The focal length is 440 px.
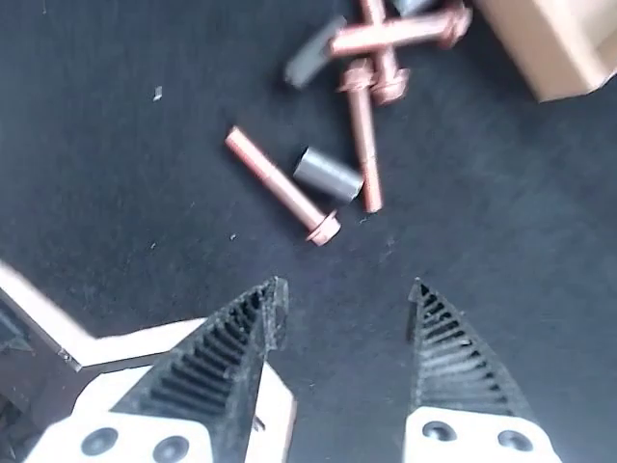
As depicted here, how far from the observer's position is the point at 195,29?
0.788 feet

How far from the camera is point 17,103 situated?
0.754ft

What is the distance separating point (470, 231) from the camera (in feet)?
0.902

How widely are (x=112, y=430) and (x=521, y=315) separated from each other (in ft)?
0.898

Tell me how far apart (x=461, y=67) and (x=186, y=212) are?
0.185 meters

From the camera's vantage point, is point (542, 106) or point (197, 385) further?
point (542, 106)

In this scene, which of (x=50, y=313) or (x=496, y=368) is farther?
(x=50, y=313)

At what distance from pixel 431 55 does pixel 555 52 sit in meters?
0.066

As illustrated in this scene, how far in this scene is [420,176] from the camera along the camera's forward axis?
267 mm

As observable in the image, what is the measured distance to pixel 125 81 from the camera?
0.237m

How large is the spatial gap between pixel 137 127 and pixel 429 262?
18.9 centimetres

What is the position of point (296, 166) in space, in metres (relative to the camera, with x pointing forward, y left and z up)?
(0.252, 0.004, 0.034)

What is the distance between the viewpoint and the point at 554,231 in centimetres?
28.4

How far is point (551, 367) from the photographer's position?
293 millimetres

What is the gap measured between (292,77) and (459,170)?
116 mm

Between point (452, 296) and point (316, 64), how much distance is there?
16.3cm

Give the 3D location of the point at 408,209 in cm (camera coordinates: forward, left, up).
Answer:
(26.7, -6.4, 0.9)

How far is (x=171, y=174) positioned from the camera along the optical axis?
0.805 ft

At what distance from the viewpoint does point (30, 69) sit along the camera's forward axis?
0.229m

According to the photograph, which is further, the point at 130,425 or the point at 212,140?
the point at 212,140

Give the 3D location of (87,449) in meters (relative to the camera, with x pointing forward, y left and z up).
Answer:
(0.072, 0.036, -0.037)
